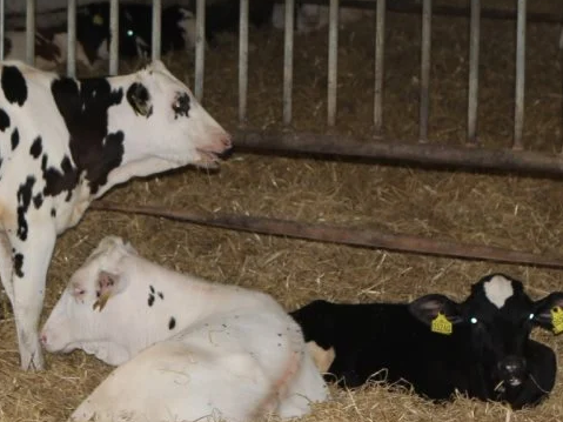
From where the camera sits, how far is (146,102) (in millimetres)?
6873

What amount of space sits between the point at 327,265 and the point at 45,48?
4.97 m

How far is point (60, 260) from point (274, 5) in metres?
8.59

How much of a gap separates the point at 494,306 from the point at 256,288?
5.00 feet

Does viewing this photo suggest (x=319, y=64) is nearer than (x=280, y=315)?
No

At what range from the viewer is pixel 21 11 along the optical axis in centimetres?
1349

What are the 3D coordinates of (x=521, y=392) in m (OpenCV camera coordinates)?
(0.83, 0.62, 5.97)

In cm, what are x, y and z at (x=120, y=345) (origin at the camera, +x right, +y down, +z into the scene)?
(-60, 50, 640)

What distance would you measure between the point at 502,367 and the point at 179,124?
5.74ft

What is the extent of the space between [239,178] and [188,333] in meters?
2.99

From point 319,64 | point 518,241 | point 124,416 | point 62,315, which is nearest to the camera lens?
point 124,416

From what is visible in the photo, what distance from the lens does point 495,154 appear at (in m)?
6.57

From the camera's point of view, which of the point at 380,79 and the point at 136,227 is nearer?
the point at 380,79

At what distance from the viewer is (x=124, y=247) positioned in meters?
6.47

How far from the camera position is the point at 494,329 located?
610 centimetres

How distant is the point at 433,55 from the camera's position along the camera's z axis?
495 inches

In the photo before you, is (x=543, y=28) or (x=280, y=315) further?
(x=543, y=28)

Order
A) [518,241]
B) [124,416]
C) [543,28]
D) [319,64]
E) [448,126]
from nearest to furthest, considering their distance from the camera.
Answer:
[124,416] → [518,241] → [448,126] → [319,64] → [543,28]

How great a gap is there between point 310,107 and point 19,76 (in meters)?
4.31

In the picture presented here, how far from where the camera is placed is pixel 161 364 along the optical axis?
5386 millimetres

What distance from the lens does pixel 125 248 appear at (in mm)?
6466

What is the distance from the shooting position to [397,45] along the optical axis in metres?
13.2

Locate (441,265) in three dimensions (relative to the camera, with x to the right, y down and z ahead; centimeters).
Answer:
(70, 24, 762)
